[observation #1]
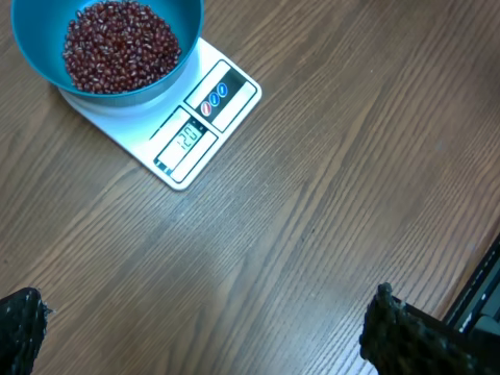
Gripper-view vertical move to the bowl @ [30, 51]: up
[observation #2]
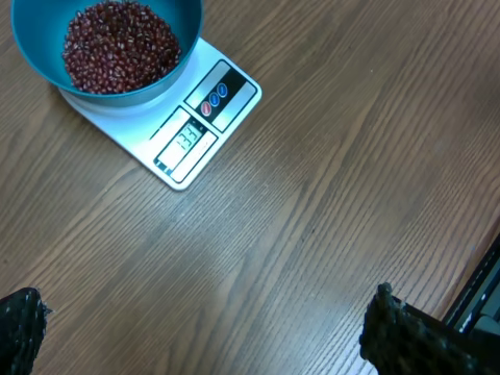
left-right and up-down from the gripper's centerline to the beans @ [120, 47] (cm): 9 left and 5 up
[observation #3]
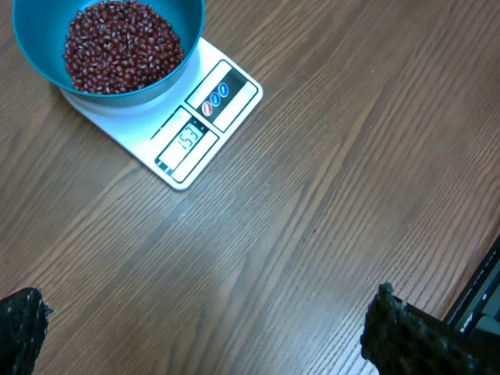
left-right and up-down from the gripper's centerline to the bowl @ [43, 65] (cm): 15 left and 4 up
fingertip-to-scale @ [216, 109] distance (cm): 30
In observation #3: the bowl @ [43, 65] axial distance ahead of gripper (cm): 25
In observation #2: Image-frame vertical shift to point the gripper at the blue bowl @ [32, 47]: up
